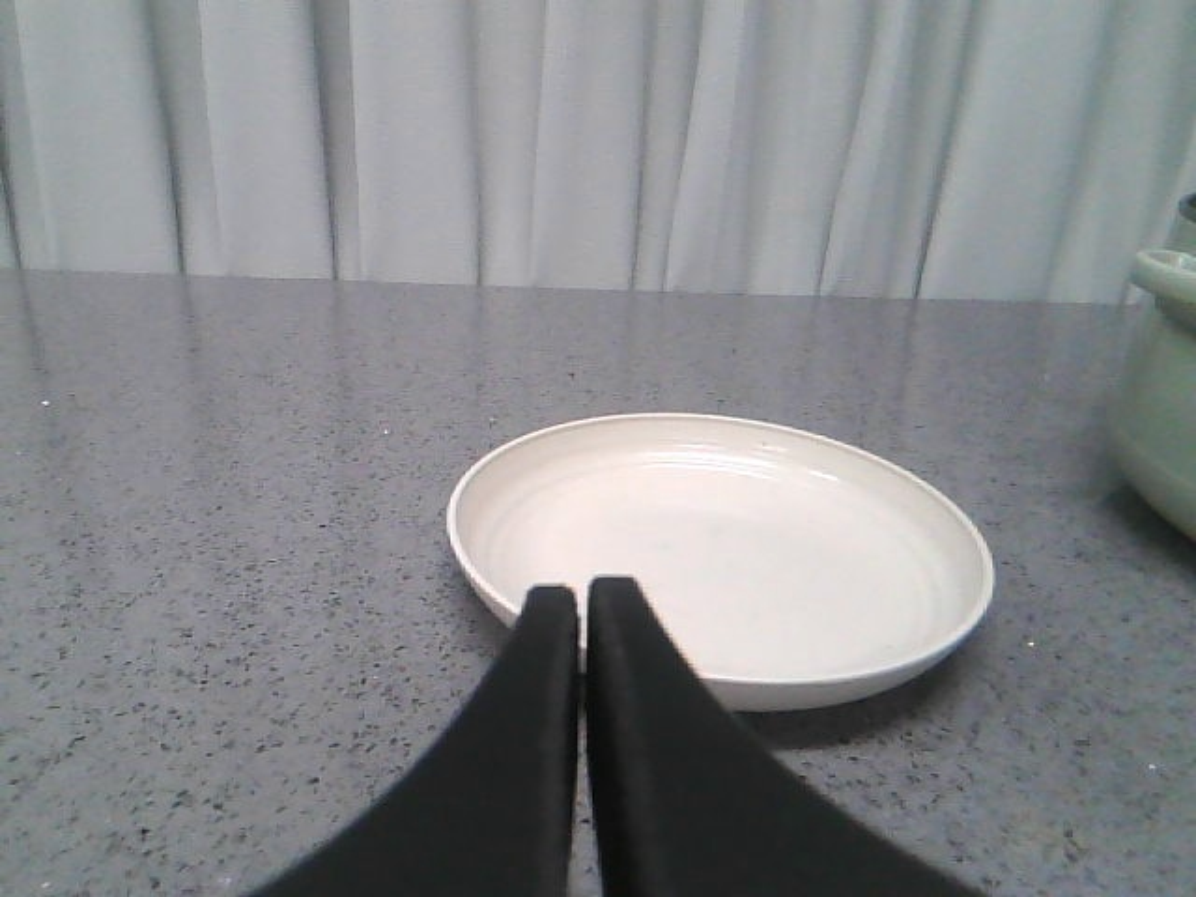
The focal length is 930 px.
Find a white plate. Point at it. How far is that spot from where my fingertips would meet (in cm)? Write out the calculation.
Where the fingertips would meet: at (580, 641), depth ≈ 12.0 cm
White plate: at (720, 550), depth ≈ 36.9 cm
Ahead = object depth - fingertip depth = 36.9 - 12.0 = 24.9 cm
Right of the fingertips ≈ 5.6 cm
Down from the fingertips ≈ 2.6 cm
Distance = √(ahead² + right² + down²) = √(24.9² + 5.6² + 2.6²) = 25.7 cm
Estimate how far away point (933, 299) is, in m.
0.790
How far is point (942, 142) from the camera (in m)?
0.759
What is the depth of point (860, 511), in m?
0.387
